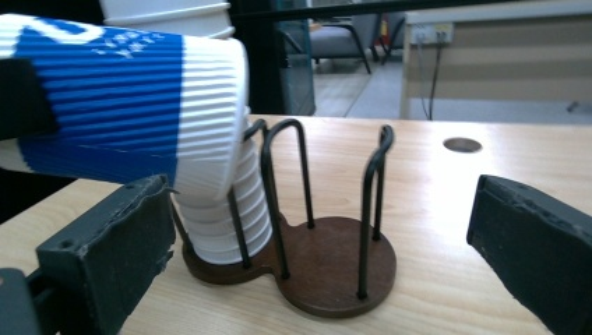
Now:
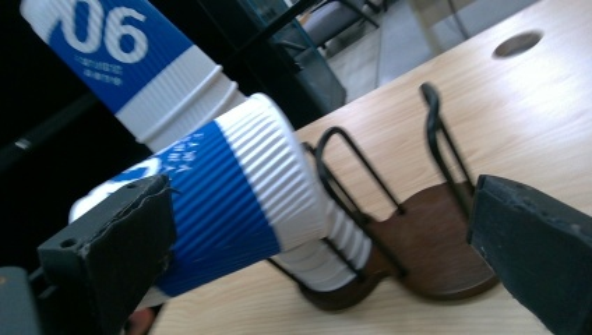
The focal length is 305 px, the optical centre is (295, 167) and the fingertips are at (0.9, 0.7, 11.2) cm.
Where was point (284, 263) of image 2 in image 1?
[182, 217]
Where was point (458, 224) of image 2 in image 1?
[350, 256]
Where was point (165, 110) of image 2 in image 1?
[152, 10]
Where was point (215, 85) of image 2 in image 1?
[213, 17]
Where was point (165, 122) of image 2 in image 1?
[145, 19]
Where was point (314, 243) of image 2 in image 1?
[223, 212]
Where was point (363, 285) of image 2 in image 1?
[245, 272]
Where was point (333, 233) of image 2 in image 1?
[246, 211]
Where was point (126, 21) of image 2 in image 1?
out of view
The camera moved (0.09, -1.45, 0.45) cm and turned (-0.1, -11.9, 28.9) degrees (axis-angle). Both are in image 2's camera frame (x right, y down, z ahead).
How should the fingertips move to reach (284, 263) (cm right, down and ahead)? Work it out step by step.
In image 1: (182, 217)
Lens distortion: small
Corrected for the turn = (182, 217) rotated by (0.1, 11.9, -28.9) degrees = (283, 245)
Disparity in y = 245 - 263 = -18 px
Pixels from centre = 245 - 167 = 78 px
Depth = (focal length * move down - pixels from centre * move ahead) / disparity = (305 * (-1.45) - 78 * 0.45) / (-18) = (-442.25 - 35.1) / (-18) = -477.35 / (-18) = 26.5 cm
Right of the camera = (x - centre x) * depth / focal length = (284 - 295) * 26.5 / 305 = -1.0 cm
Down from the camera = (y - centre y) * depth / focal length = (263 - 167) * 26.5 / 305 = 8.3 cm
Offset = (right, down, depth) - fingertips = (-1.0, 8.3, 26.5) - (0.9, 0.7, 11.2) = (-1.9, 7.6, 15.3) cm
If I closed now, would that point be between the fingertips? no
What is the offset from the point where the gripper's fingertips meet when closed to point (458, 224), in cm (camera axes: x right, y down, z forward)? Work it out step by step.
In image 1: (350, 256)
Lens distortion: small
Corrected for the turn = (350, 256) rotated by (0.1, 11.9, -28.9) degrees = (456, 205)
Disparity in y = 205 - 224 = -19 px
Pixels from centre = 205 - 167 = 38 px
Depth = (focal length * move down - pixels from centre * move ahead) / disparity = (305 * (-1.45) - 38 * 0.45) / (-19) = (-442.25 - 17.1) / (-19) = -459.35 / (-19) = 24.2 cm
Right of the camera: about 13.1 cm
Down from the camera: about 4.6 cm
Offset = (right, down, depth) - fingertips = (13.1, 4.6, 24.2) - (0.9, 0.7, 11.2) = (12.2, 3.9, 13.0) cm
If I closed now, would that point be between the fingertips? no
